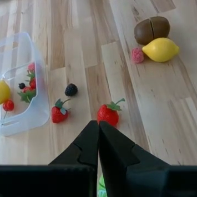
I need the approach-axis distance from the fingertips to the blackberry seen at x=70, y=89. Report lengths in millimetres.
about 238 mm

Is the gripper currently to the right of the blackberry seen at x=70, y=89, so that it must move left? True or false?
true

